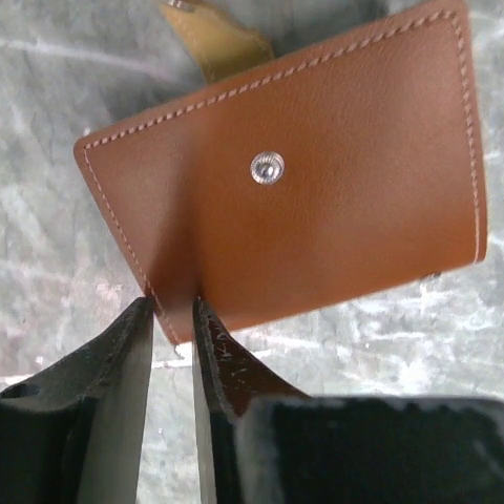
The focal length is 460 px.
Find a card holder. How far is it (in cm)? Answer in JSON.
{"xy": [315, 179], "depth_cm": 12.8}
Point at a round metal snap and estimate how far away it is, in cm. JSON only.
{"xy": [266, 167], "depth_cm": 12.8}
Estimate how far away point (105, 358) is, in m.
0.092
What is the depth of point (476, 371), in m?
0.165
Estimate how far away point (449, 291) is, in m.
0.155
